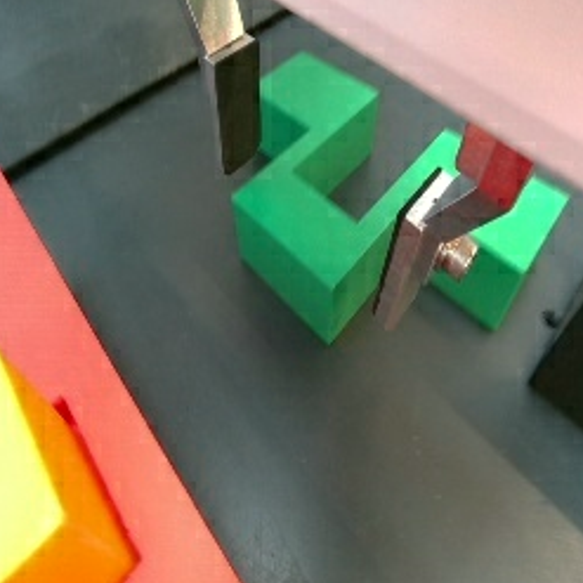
the spot at pixel (449, 565) depth value	0.122 meters
the spot at pixel (430, 293) z-depth	0.176 meters
range to the spot at pixel (437, 322)	0.169 meters
nearer to lens (the spot at pixel (539, 513) / the spot at pixel (97, 93))	The spot at pixel (539, 513)
Euclidean distance the spot at pixel (199, 41) to the spot at pixel (437, 322)	0.134 meters
the spot at pixel (199, 41) distance from lens	0.142 meters
the spot at pixel (489, 534) depth from viewpoint	0.126 meters
